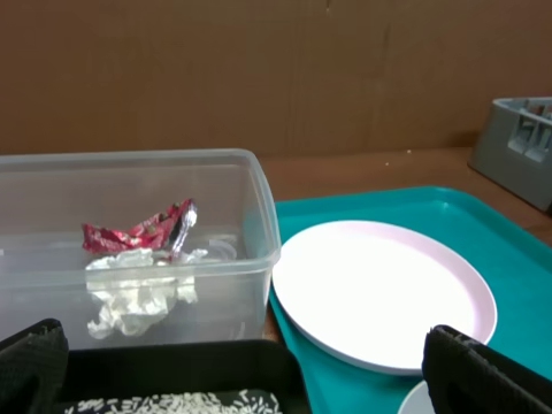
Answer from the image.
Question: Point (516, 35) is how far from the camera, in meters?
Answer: 0.622 meters

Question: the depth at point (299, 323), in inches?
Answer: 11.3 inches

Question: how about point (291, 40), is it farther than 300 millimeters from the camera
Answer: yes

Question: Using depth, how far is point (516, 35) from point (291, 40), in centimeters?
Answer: 37.3 centimeters

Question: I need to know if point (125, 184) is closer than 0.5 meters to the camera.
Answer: yes

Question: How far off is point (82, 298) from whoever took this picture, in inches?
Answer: 8.5 inches

